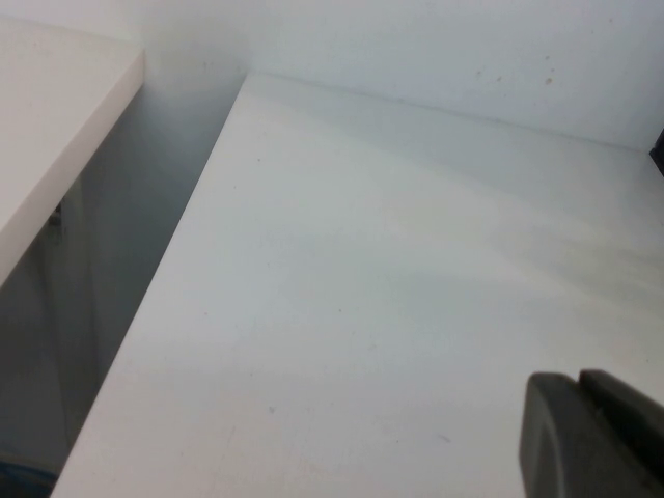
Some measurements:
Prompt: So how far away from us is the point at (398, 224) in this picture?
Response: ~42 centimetres

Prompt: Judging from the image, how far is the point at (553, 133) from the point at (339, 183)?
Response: ~26 centimetres

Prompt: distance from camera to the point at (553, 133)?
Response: ~59 centimetres

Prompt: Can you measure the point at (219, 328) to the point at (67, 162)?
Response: ~18 centimetres

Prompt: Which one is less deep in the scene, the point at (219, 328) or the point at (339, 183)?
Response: The point at (219, 328)

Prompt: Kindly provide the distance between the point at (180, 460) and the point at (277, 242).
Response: ~16 centimetres

